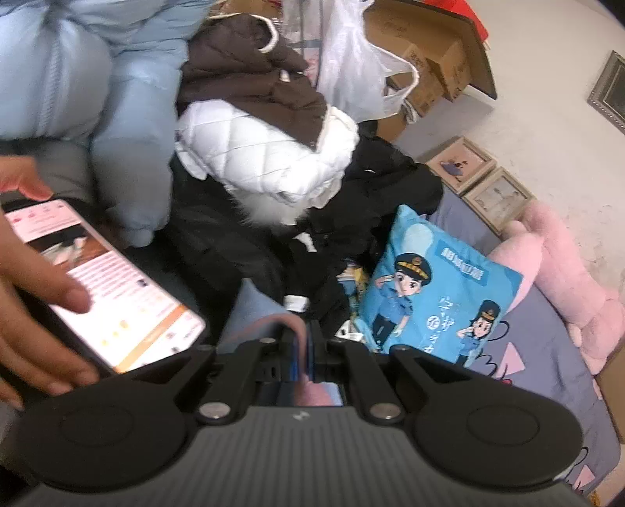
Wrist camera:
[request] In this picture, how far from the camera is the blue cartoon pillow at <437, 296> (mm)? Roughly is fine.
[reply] about 643 mm
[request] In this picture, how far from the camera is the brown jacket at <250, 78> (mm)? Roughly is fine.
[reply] about 416 mm
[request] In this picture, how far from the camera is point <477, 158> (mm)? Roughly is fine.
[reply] about 1012 mm
